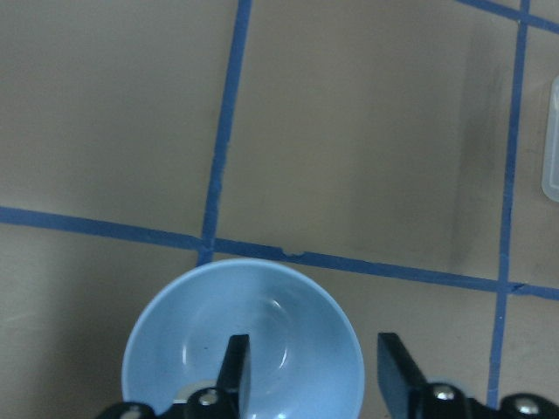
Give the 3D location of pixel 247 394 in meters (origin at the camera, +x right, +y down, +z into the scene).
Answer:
(-0.013, 0.060, 0.132)

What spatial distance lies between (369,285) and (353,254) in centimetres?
2.5

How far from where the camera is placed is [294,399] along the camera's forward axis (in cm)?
26.7

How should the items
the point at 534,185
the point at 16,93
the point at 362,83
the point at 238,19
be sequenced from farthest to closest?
the point at 534,185 > the point at 362,83 > the point at 238,19 > the point at 16,93

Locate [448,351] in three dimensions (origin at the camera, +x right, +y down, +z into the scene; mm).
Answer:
(121, 107, 305)

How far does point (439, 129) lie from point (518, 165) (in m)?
0.075

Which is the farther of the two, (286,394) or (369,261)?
(369,261)

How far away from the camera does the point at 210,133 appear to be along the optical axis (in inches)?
10.35

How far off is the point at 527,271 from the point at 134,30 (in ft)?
1.095

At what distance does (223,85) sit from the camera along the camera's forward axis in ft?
0.869

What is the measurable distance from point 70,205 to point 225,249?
3.80 inches

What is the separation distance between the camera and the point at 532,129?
324 millimetres

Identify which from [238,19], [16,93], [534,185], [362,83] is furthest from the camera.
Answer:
[534,185]

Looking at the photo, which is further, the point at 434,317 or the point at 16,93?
the point at 434,317

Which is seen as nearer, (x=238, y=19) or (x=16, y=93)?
(x=16, y=93)

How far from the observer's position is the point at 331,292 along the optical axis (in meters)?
0.281

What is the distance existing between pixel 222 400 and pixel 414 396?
52 mm

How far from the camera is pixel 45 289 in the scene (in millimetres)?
241

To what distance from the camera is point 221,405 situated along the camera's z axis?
0.345ft

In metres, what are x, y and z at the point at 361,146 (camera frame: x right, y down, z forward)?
(0.052, -0.044, 0.288)

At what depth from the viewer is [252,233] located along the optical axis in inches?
10.58

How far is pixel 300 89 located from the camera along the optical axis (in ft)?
0.908

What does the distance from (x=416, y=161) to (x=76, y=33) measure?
23.8 cm
